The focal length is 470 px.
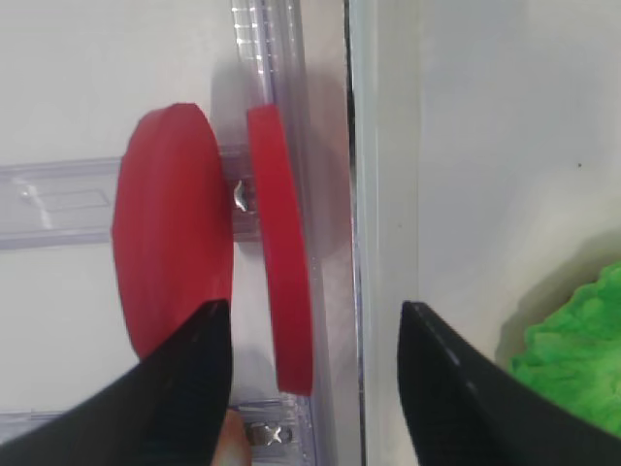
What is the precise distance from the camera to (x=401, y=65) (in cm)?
16.3

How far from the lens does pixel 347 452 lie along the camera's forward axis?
245 millimetres

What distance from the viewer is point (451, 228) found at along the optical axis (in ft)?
0.621

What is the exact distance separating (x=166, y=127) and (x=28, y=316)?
0.477 ft

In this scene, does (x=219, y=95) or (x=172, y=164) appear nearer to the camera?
(x=172, y=164)

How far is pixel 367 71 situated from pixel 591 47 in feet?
0.242

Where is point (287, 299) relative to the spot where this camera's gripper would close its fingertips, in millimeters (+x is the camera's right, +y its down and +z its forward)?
(-6, -8, -15)

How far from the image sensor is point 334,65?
0.164 metres

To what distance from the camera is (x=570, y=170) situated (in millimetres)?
177

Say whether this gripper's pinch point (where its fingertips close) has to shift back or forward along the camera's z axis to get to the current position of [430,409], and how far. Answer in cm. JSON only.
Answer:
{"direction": "back", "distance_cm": 2.7}

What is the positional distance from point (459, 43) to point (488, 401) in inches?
4.83

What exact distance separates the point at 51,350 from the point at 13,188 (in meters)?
0.081

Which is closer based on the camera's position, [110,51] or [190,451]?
[190,451]

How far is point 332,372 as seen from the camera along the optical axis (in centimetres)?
22.3

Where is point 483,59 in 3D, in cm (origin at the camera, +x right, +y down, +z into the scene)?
(5.8, -5.1, 16.2)

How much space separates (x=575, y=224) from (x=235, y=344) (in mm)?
153

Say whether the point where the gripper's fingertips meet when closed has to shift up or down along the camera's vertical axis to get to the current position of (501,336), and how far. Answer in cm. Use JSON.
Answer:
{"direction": "down", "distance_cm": 2.7}

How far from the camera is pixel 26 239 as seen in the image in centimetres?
19.6

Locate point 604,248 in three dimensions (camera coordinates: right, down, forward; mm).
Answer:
(116, 14, 190)

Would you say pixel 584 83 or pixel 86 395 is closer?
pixel 584 83

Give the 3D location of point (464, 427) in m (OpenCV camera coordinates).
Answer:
(0.024, 0.034, 0.075)

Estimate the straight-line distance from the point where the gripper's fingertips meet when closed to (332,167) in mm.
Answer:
74

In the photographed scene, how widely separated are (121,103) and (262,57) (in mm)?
54

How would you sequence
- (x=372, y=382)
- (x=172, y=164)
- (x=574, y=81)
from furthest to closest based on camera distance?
(x=372, y=382) → (x=574, y=81) → (x=172, y=164)

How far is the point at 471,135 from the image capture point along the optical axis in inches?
6.80

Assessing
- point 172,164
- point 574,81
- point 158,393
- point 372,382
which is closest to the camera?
point 158,393

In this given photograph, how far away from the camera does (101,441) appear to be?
63mm
